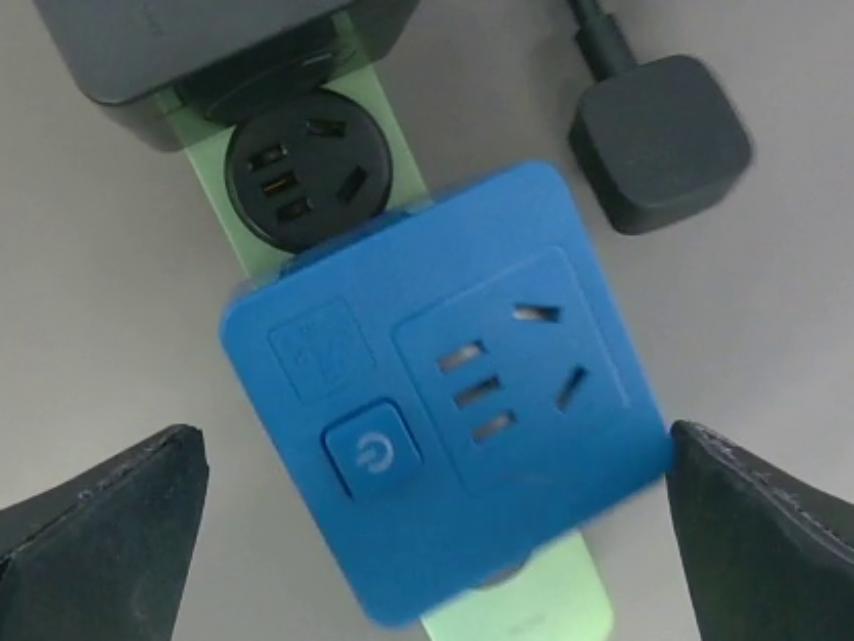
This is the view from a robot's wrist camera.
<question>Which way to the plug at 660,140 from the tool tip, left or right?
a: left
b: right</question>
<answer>b: right</answer>
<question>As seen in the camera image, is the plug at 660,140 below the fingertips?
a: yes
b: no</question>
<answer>b: no</answer>
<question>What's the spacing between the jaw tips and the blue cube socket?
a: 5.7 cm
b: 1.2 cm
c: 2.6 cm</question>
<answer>c: 2.6 cm</answer>
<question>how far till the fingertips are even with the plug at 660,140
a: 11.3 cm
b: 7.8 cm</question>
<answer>b: 7.8 cm</answer>
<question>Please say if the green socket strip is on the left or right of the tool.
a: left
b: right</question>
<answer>b: right</answer>
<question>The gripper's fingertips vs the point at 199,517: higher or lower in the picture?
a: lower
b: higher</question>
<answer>b: higher</answer>
